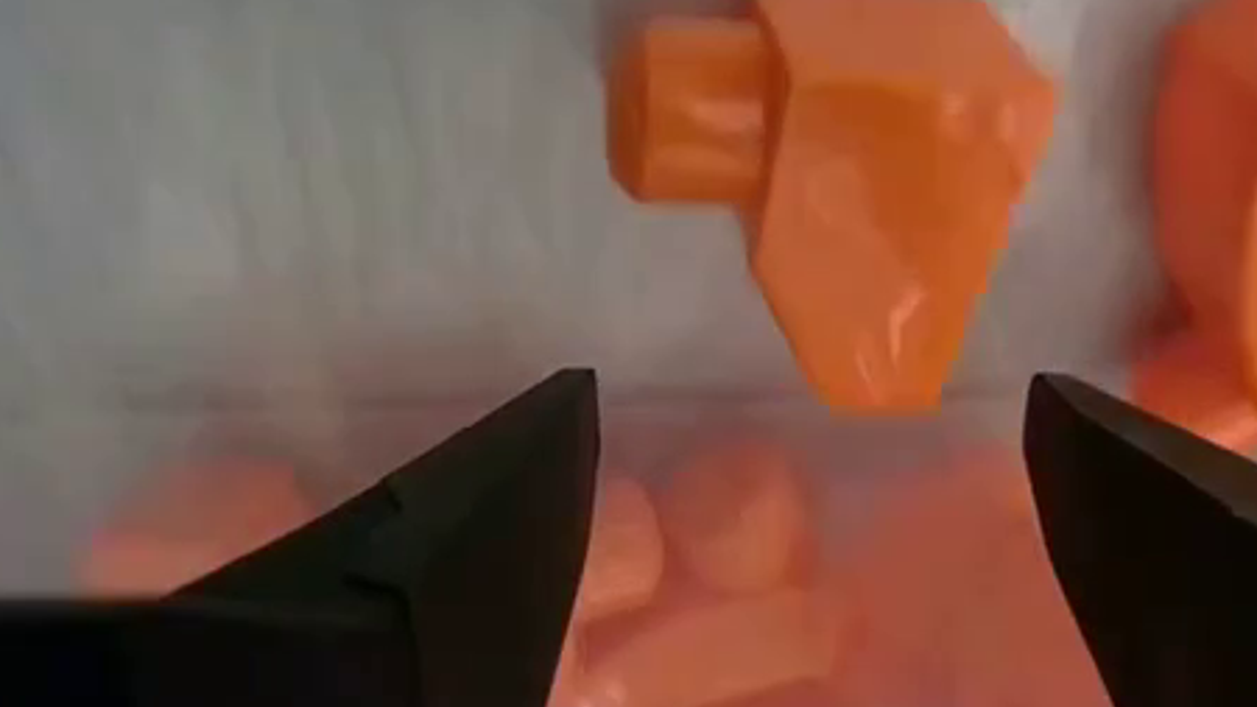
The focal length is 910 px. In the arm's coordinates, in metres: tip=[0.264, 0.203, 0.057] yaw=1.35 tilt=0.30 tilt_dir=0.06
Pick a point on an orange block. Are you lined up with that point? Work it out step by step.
Orange block: at (867, 177)
Spot straight below the gripper: (789, 263)
Gap right in the picture ~ 0.010 m
Gap up in the picture ~ 0.013 m
Picture right, in the arm's axes = (cos(yaw), sin(yaw)) = (cos(1.35), sin(1.35)) = (0.219, 0.976)
Picture up, in the arm's axes = (-sin(yaw), cos(yaw)) = (-0.976, 0.219)
Move = gap right * picture right + gap up * picture up = 0.010 * (0.219, 0.976) + 0.013 * (-0.976, 0.219) = (-0.010, 0.013) m
Target = tip + move = (0.264, 0.203) + (-0.010, 0.013) = (0.254, 0.216) m
Distance to move = sqrt((-0.010)**2 + 0.013**2) = 0.016 m
Lined up (within 0.02 m)? 0.016 < 0.02, so yes
